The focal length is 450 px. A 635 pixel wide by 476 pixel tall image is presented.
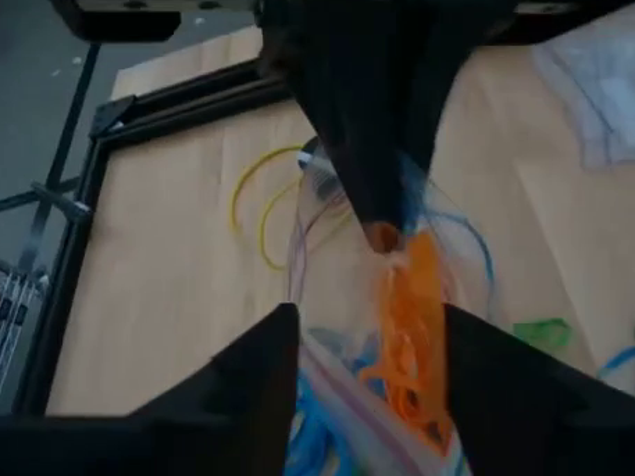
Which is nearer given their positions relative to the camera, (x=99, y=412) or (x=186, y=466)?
(x=186, y=466)

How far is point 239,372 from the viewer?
0.230ft

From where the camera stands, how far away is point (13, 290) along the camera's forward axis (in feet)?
4.063

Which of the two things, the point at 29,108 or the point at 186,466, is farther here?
the point at 29,108

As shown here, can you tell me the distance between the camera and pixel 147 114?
611mm

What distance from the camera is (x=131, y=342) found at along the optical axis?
0.437 meters

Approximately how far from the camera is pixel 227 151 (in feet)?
1.772

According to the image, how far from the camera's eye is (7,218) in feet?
6.105

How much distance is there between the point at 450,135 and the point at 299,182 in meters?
0.162

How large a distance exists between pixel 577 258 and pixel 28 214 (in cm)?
202.2

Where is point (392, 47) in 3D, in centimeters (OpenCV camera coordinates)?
(2.2, -5.6, 13.1)

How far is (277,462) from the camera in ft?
0.263

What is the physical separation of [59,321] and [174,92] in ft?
1.045

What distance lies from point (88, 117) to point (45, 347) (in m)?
1.934

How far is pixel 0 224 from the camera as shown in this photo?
73.10 inches

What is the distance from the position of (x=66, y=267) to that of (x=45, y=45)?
272.4cm

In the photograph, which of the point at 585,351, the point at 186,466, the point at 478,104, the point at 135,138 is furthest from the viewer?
the point at 135,138

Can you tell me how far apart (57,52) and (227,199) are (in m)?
2.626

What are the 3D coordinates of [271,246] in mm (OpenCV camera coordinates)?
(-45, 8, 446)

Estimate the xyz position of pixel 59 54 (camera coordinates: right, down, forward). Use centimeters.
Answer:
(-141.8, -100.8, 251.0)

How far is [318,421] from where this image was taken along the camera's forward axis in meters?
0.321

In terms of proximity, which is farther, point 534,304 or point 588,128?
point 588,128

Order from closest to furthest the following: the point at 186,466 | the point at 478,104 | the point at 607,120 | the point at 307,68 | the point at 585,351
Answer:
1. the point at 186,466
2. the point at 307,68
3. the point at 585,351
4. the point at 607,120
5. the point at 478,104
